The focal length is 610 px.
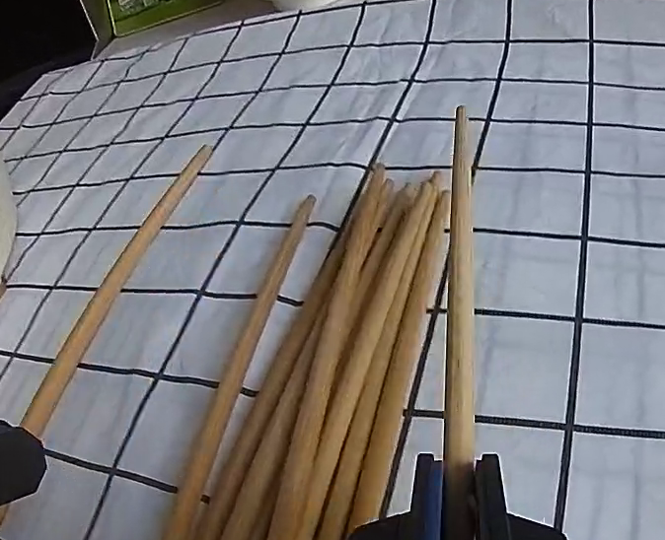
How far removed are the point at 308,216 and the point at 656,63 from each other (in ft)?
0.651

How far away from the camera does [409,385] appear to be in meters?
0.180

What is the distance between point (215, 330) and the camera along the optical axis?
0.719 feet

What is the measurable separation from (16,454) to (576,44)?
315 millimetres

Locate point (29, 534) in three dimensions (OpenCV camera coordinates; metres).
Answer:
(-0.111, 0.086, 0.179)

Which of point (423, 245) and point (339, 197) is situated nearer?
point (423, 245)

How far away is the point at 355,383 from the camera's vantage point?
17.9 cm

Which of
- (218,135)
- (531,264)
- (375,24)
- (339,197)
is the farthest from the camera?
(375,24)

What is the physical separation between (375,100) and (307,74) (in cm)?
6.0

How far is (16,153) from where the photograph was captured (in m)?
0.415

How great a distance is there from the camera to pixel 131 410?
0.204 metres

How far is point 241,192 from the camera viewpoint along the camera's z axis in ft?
0.911

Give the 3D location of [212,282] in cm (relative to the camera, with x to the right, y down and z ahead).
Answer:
(-4.8, 0.4, 23.8)

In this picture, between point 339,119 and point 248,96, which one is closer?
point 339,119

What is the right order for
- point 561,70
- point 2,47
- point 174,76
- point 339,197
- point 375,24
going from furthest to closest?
point 2,47, point 174,76, point 375,24, point 561,70, point 339,197

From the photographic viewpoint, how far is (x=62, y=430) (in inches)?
8.21

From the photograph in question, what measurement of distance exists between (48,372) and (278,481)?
0.113 meters

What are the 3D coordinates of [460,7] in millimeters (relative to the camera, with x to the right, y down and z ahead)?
(69, -158, 333)

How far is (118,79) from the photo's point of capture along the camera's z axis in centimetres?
43.3

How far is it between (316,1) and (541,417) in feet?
1.259

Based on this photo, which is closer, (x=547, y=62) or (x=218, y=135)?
(x=547, y=62)

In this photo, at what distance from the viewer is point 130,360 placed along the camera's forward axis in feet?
0.728

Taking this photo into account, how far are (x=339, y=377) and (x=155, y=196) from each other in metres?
0.165
